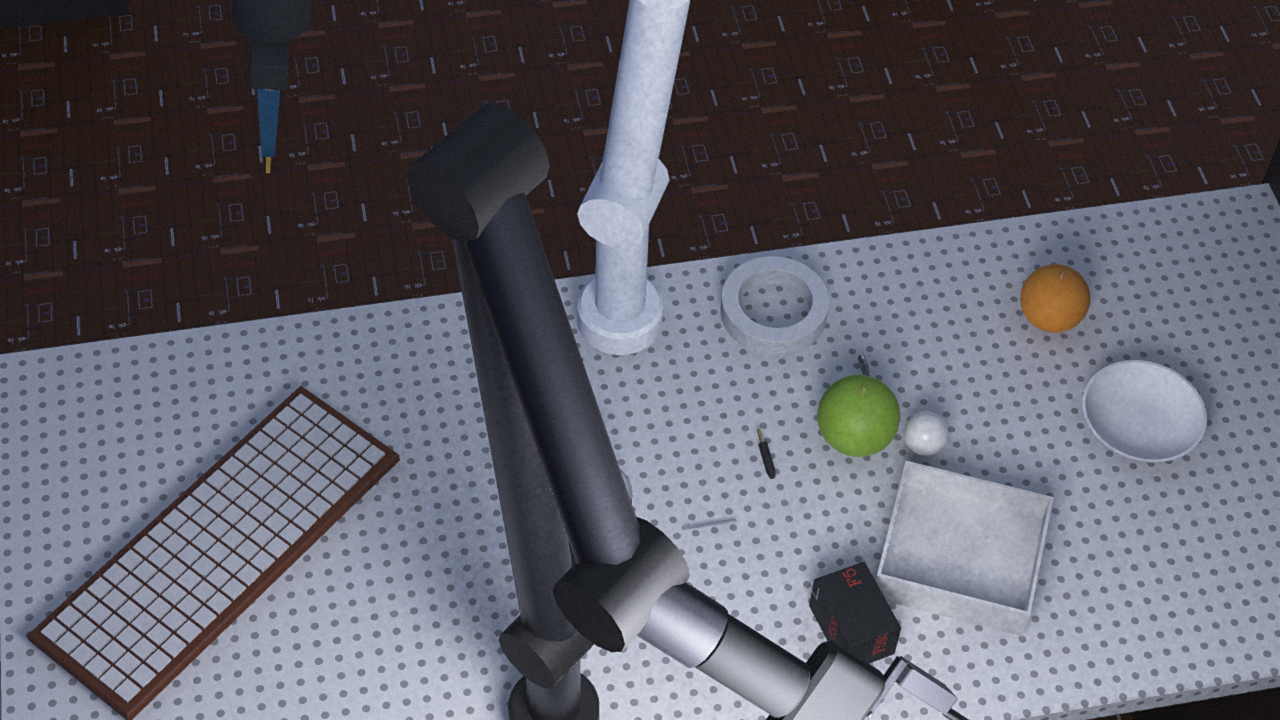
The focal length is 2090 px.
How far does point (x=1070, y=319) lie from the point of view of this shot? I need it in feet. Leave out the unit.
6.9

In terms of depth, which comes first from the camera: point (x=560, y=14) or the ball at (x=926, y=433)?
ball at (x=926, y=433)

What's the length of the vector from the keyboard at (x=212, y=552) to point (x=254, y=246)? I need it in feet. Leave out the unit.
4.9

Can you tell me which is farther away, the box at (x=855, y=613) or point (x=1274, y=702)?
point (x=1274, y=702)

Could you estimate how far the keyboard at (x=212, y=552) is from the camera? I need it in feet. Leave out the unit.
6.4

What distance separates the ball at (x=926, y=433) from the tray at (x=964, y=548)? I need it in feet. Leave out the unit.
0.4

